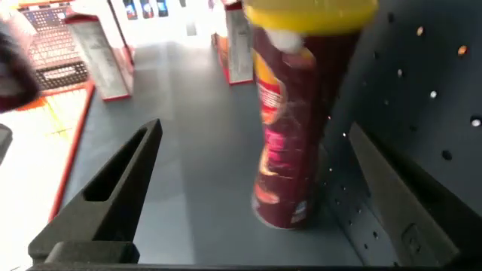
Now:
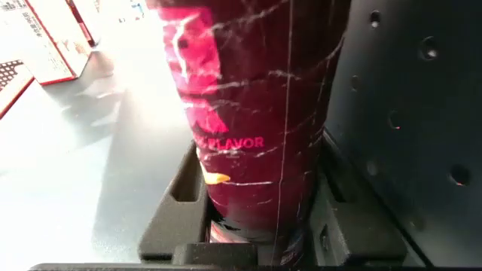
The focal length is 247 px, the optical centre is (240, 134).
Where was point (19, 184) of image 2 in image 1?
hidden
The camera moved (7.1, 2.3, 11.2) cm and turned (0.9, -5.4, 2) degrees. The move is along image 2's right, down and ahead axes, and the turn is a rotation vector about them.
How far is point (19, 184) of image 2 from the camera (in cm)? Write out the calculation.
In image 1: hidden, so can't triangulate
Depth by eye ≈ 20.5 cm
